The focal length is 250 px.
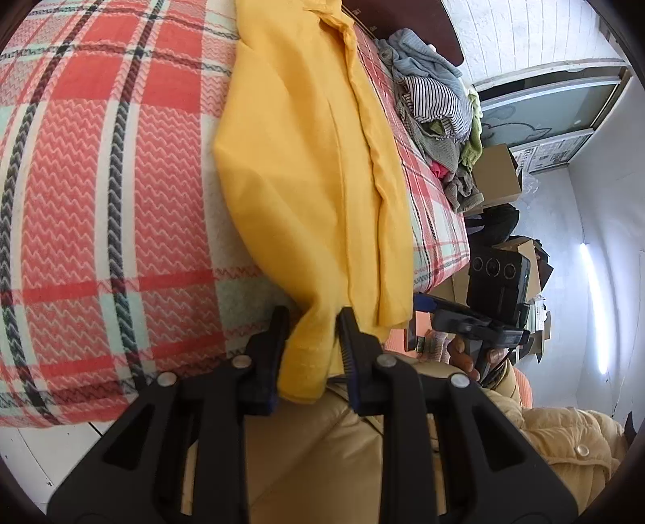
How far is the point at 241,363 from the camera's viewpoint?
77 millimetres

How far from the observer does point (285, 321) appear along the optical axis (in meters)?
0.108

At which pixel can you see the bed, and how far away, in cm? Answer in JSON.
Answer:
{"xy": [101, 202], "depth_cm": 6.7}

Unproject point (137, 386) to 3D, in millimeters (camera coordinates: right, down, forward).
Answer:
(-68, 52, 68)

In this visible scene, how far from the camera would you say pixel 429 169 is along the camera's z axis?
0.482 meters

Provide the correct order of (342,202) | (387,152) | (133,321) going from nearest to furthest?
1. (133,321)
2. (342,202)
3. (387,152)

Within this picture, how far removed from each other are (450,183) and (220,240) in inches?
24.71

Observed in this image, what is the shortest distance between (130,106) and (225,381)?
0.122 m

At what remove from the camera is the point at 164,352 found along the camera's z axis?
7.9 cm

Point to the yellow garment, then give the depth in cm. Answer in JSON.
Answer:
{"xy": [315, 169], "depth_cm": 14.8}

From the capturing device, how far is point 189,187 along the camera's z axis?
98mm

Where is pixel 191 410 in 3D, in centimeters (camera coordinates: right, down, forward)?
(-4.0, 5.2, 6.4)

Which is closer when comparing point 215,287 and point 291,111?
point 215,287

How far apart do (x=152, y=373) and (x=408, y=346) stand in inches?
26.09

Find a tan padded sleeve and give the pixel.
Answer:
[564,439]

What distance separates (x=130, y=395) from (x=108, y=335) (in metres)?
0.026

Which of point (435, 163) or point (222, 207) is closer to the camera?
point (222, 207)

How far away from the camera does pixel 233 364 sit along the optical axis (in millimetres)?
76

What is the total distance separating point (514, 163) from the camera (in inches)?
39.76

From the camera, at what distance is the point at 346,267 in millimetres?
158
